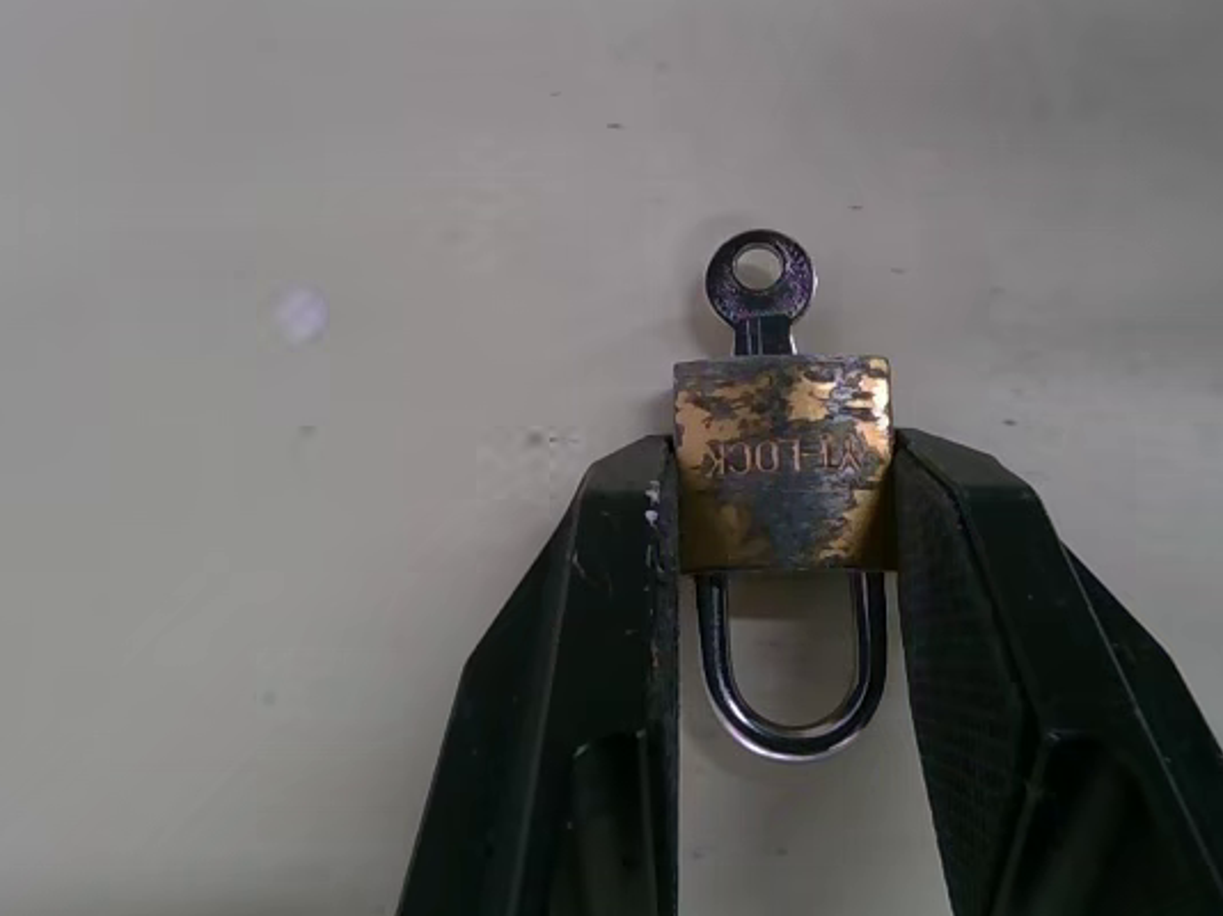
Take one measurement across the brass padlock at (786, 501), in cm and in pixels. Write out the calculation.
Real span ≈ 6.0 cm
Endpoints: (775, 231), (797, 759)
Span in pixels = sqrt((797 - 775)^2 + (759 - 231)^2) = 528 px
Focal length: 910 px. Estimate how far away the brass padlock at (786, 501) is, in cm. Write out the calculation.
Depth = focal length * real span / span in pixels = 910 * 6.0 / 528 = 10.3 cm
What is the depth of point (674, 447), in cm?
10.0
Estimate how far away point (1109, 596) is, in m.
0.070
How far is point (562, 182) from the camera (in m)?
0.118
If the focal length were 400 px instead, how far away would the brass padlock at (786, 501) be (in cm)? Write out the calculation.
Depth = focal length * real span / span in pixels = 400 * 6.0 / 528 = 4.5 cm
